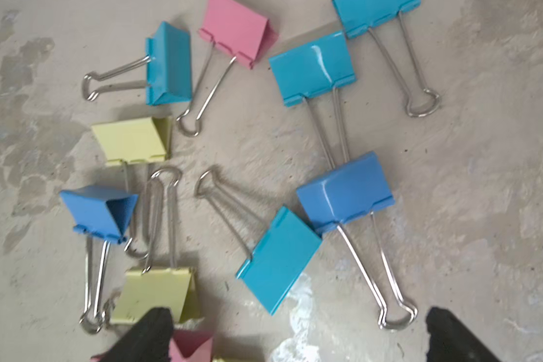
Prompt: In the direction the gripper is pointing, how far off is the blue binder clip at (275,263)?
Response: About 8.7cm.

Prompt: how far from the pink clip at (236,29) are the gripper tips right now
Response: About 19.2cm.

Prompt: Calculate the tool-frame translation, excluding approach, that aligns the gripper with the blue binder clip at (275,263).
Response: 1.5cm to the left, 6.3cm down.

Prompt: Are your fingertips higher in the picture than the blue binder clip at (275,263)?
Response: No.

